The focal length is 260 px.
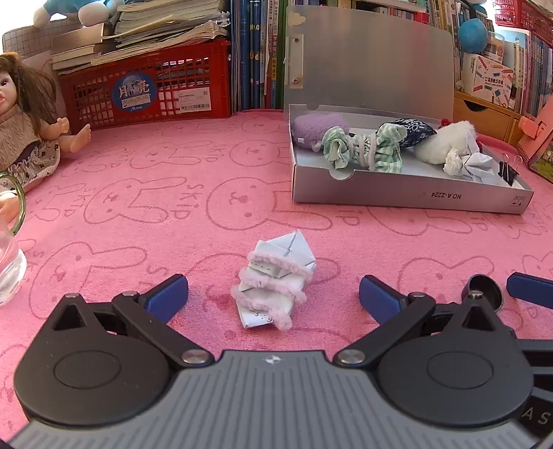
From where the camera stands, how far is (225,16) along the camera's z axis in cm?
31.9

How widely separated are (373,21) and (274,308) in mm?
478

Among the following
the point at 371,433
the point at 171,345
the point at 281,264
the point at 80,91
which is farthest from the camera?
the point at 80,91

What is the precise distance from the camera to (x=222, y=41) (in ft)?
1.136

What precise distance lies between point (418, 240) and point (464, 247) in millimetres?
46

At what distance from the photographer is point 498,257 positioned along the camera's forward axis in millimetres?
171

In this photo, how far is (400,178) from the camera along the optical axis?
20.5 cm

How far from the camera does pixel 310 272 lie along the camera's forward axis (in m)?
0.147

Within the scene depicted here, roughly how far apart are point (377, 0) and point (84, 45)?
1.813ft

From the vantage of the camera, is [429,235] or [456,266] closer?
[456,266]

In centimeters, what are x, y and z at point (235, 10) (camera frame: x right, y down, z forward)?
(-6.8, -35.3, 32.7)

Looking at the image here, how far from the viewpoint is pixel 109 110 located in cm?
41.9

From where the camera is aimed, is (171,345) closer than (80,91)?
Yes

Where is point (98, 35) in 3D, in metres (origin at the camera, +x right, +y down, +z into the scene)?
(-0.323, -0.339, 0.301)

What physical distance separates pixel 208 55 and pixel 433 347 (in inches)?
18.17

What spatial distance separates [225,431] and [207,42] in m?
0.462

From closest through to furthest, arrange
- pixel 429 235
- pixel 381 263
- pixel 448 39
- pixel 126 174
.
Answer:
pixel 381 263
pixel 429 235
pixel 126 174
pixel 448 39

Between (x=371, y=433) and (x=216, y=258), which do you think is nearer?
(x=371, y=433)

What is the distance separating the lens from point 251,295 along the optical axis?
0.472 ft

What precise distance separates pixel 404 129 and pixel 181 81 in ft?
1.215

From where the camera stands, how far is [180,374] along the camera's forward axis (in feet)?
0.174

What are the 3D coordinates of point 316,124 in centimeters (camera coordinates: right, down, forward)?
(4.7, -11.6, 29.1)

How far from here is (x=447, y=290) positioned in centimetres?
15.2
